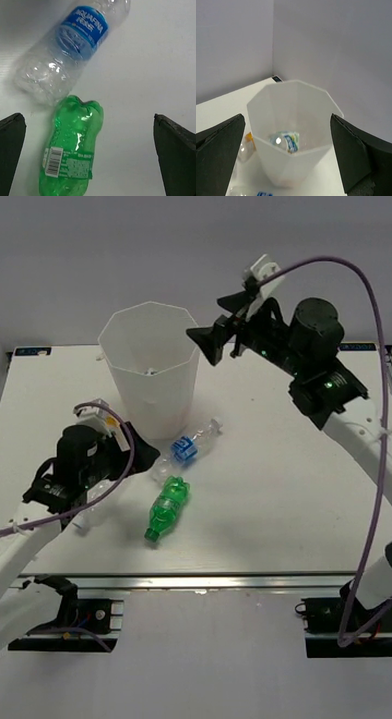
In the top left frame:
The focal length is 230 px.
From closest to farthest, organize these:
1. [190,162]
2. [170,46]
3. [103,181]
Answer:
[190,162], [103,181], [170,46]

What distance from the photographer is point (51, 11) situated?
12.18 inches

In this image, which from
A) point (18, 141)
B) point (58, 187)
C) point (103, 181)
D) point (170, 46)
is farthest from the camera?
point (170, 46)

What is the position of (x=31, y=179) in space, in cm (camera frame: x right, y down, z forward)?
(-8.2, 10.0, 28.5)

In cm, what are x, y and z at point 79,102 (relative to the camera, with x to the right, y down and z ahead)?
(-2.2, 0.5, 28.0)

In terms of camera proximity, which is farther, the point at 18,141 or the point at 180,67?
the point at 180,67

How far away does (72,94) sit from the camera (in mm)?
323

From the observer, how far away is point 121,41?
0.38m

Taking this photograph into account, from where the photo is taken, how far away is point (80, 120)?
270mm

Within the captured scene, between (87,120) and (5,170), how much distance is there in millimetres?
159

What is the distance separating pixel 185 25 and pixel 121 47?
19.3 cm

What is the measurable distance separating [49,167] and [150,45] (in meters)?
0.28

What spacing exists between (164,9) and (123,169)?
30.7 centimetres

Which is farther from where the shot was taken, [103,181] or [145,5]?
[145,5]

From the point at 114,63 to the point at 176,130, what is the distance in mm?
267

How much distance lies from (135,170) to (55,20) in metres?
0.26

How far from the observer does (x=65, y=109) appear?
276 mm

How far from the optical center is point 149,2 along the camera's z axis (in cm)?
42.3

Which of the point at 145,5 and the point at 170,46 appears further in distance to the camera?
the point at 170,46

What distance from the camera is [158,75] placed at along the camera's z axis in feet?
1.40

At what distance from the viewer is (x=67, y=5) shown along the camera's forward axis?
0.33 metres

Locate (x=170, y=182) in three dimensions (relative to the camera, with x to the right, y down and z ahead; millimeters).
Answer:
(36, 42, 116)

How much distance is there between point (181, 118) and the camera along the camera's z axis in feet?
1.50
